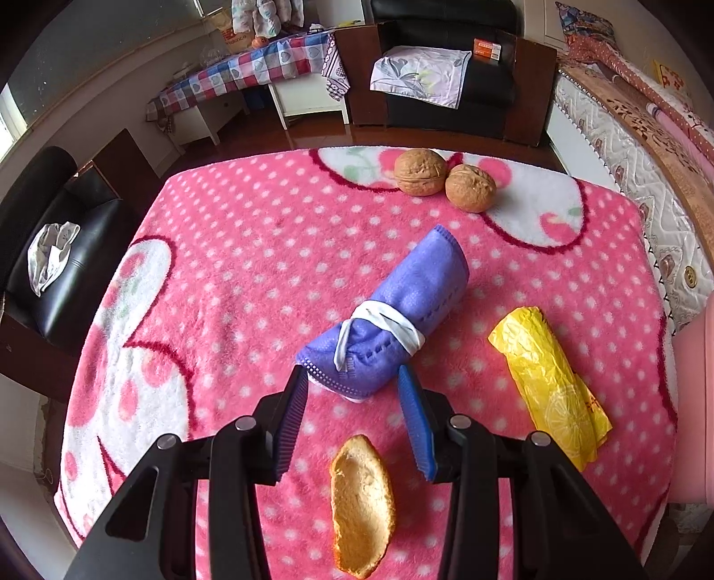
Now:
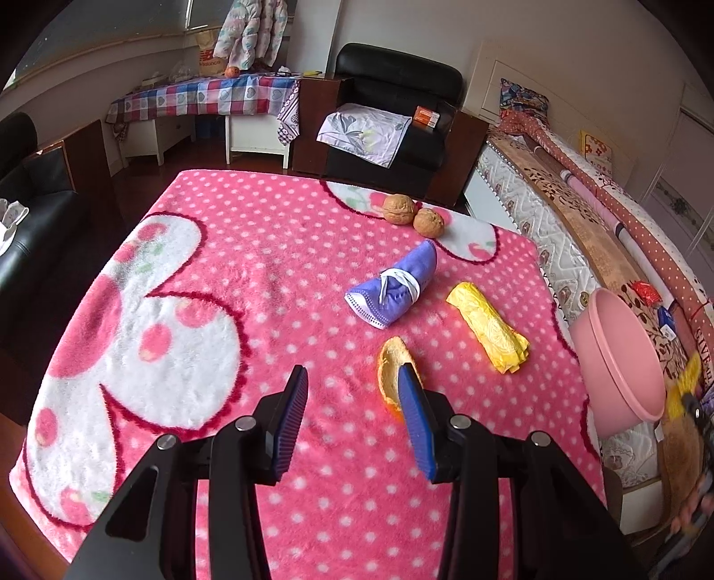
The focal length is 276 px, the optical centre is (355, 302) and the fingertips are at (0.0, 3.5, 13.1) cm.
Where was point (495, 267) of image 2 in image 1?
[581, 256]
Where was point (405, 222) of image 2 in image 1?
[432, 191]
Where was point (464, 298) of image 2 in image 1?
[516, 342]
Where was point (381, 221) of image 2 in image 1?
[396, 195]
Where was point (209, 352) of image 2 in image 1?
[164, 418]
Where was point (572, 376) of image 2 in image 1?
[660, 457]
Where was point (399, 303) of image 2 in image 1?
[373, 365]
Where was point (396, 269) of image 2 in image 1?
[370, 303]
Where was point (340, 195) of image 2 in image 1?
[336, 164]
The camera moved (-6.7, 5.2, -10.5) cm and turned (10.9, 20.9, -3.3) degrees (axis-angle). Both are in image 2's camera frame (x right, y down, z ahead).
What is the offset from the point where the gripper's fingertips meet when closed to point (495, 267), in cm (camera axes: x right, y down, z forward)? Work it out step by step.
Same point in image 1: (581, 256)
Lens distortion: significant, but it mostly cancels in the depth
Without the rotation = (581, 256) rotated by (-10.9, -20.9, 3.3) degrees = (446, 321)
Parallax in y = 321 - 267 = 54 px
Pixels from centre = 321 - 302 = 19 px
Depth = (focal length × move down - pixels from centre × move ahead) / parallax = (276 × 5.2 - 19 × (-10.5)) / 54 = (1435.2 - (-199.5)) / 54 = 1634.7 / 54 = 30.3 cm
Right of the camera ≈ 17.0 cm
Down from the camera ≈ -4.3 cm
Offset = (right, down, depth) - fingertips = (17.0, -4.3, 30.3) - (0.0, 3.5, 13.1) = (17.0, -7.8, 17.2) cm
Between the fingers? no
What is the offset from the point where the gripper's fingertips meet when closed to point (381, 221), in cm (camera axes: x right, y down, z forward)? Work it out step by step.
Same point in image 1: (396, 195)
Lens distortion: small
Without the rotation = (396, 195) rotated by (-10.9, -20.9, 3.3) degrees = (299, 251)
Parallax in x = 299 - 381 = -82 px
Pixels from centre = 299 - 355 = -56 px
Depth = (focal length × move right - pixels from centre × move ahead) / parallax = (276 × (-6.7) - (-56) × (-10.5)) / (-82) = (-1849.2 - 588) / (-82) = -2437.2 / (-82) = 29.7 cm
Right of the camera ≈ 3.0 cm
Down from the camera ≈ -9.1 cm
Offset = (right, down, depth) - fingertips = (3.0, -9.1, 29.7) - (0.0, 3.5, 13.1) = (3.0, -12.6, 16.6) cm
Between the fingers? no
